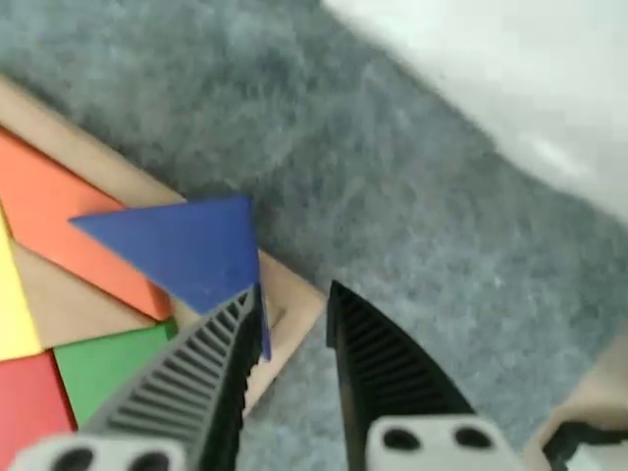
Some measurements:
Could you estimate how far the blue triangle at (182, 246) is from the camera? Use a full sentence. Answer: In camera coordinates, the blue triangle at (182, 246) has a depth of 130 millimetres.
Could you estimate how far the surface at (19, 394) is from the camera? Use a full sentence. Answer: In camera coordinates, the surface at (19, 394) has a depth of 140 millimetres.
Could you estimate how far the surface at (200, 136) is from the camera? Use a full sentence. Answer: In camera coordinates, the surface at (200, 136) has a depth of 132 millimetres.
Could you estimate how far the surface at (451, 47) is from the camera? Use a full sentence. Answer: In camera coordinates, the surface at (451, 47) has a depth of 125 millimetres.
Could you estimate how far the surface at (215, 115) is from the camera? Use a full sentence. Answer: In camera coordinates, the surface at (215, 115) has a depth of 131 millimetres.
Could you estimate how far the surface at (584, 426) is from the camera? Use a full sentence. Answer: In camera coordinates, the surface at (584, 426) has a depth of 149 millimetres.
